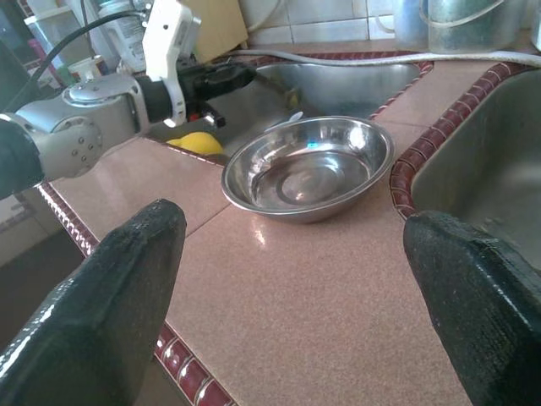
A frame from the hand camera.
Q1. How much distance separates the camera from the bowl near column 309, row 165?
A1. It's about 12.9 in away.

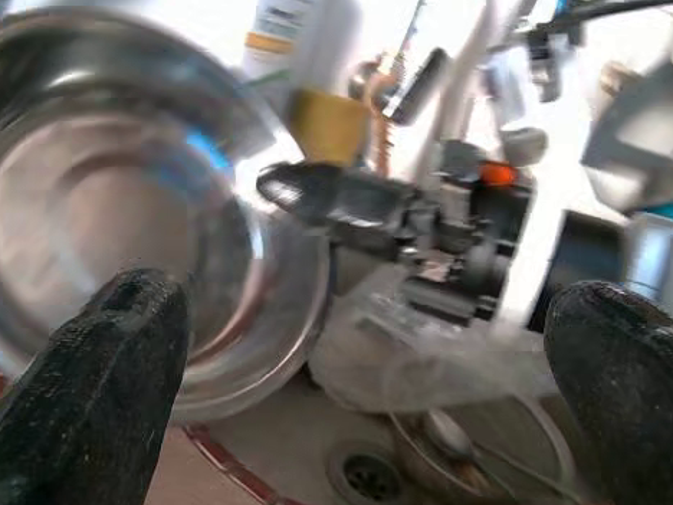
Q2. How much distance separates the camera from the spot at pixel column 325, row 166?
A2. It's about 8.9 in away.

